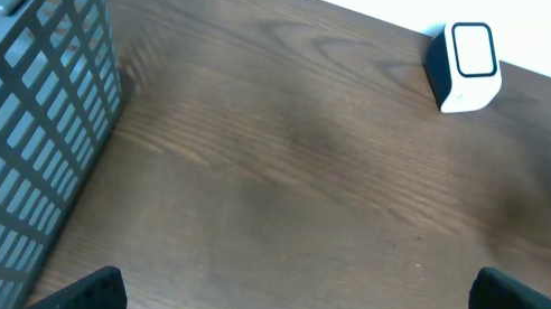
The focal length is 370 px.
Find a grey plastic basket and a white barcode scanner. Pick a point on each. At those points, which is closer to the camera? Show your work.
Grey plastic basket: pixel (27, 81), depth ≈ 23.9 cm
White barcode scanner: pixel (463, 68), depth ≈ 52.6 cm
Comparison: 23.9 < 52.6
Closer: grey plastic basket
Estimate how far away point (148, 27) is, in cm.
52.9
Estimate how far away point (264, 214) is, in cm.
45.2
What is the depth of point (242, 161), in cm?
47.4
